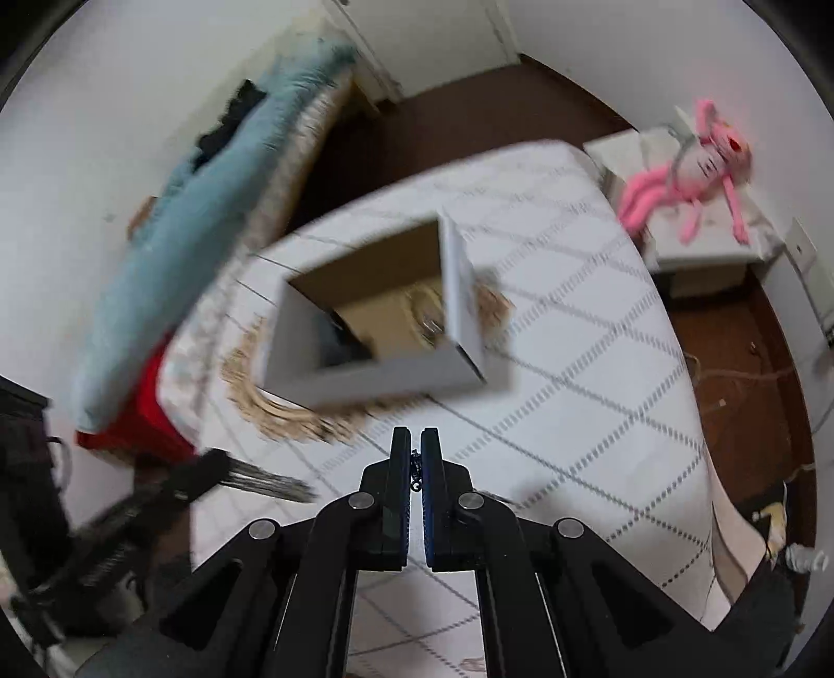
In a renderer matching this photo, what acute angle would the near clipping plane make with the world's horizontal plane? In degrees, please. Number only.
37
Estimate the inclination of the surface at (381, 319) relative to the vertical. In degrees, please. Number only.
89
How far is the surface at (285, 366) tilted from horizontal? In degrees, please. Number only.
90
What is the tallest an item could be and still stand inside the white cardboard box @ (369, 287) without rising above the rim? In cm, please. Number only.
7.1
